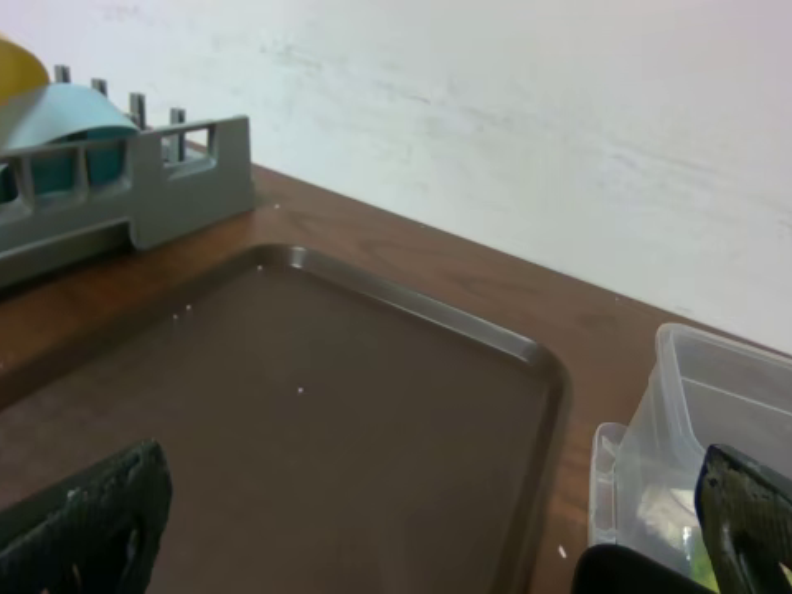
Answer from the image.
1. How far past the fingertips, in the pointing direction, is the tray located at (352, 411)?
Along the tool axis, the tray located at (352, 411) sits beyond the tool tip by 21.1 centimetres.
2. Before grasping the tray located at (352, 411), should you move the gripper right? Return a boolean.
False
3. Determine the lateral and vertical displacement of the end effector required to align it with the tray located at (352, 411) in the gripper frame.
In the end effector's frame, pointing the fingers straight at the tray located at (352, 411) calls for a shift of 4.9 centimetres left and 14.1 centimetres down.
